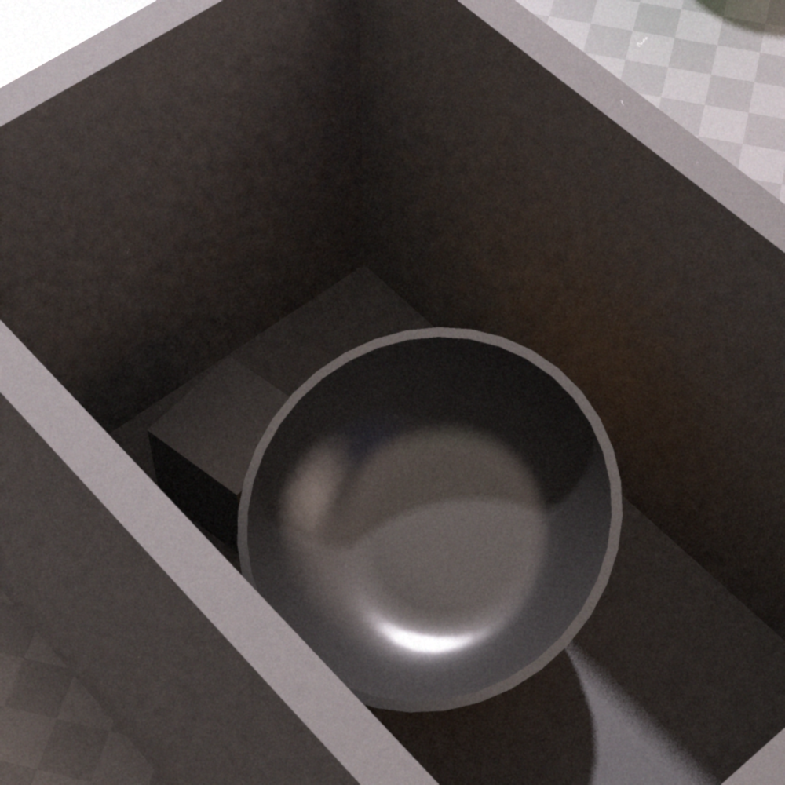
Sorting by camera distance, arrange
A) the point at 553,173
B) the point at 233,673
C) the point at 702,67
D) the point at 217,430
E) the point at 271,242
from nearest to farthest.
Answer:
the point at 233,673
the point at 553,173
the point at 217,430
the point at 271,242
the point at 702,67

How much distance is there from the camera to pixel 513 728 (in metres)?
0.60

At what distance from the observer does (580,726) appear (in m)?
0.60

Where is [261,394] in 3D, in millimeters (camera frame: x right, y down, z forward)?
(-45, 1, 628)

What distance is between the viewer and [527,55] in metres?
0.55

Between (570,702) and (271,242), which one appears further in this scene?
(271,242)

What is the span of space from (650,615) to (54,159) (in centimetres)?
24.9

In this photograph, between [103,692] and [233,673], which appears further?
[103,692]

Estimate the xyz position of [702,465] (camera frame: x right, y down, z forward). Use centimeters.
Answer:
(10.0, 2.4, 59.7)

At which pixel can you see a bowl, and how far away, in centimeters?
(432, 516), 55.4 centimeters

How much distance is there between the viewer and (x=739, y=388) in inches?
21.83

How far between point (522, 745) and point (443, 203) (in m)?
0.18

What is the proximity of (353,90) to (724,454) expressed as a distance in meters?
0.18

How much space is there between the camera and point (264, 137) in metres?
0.62

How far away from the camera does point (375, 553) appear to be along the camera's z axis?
555mm

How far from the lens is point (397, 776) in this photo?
16.16 inches

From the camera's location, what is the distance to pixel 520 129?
570 millimetres

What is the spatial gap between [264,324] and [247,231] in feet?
0.18
